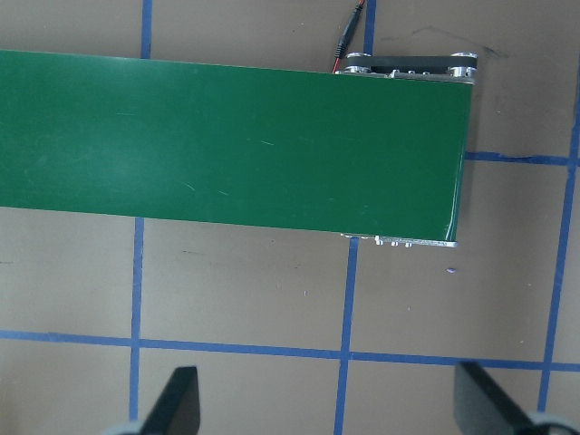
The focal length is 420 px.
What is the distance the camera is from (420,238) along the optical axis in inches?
15.80

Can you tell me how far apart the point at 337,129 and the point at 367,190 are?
64 millimetres

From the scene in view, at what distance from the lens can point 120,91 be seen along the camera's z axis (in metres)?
0.388

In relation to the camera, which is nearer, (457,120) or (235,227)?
(457,120)

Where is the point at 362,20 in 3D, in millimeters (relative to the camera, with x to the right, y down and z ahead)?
(73, -210, 446)

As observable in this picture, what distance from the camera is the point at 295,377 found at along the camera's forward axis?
489 mm

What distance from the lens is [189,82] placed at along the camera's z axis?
0.387m

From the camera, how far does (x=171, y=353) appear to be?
0.486 meters

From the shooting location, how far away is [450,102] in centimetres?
38.9

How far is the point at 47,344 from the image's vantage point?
48.5cm

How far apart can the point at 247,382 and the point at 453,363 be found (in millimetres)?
241

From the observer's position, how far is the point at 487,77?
0.454 metres

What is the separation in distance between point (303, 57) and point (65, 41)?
25.6cm

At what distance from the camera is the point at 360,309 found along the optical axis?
1.576ft

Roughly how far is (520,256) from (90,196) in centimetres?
46.1

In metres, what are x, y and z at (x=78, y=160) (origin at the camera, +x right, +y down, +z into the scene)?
(-0.203, -0.053, 0.395)

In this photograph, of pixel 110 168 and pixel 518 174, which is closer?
pixel 110 168

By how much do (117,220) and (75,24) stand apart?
0.215 m

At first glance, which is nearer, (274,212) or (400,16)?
(274,212)

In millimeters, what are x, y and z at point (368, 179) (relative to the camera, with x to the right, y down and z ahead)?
(71, -35, 397)

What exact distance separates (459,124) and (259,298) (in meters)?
0.279
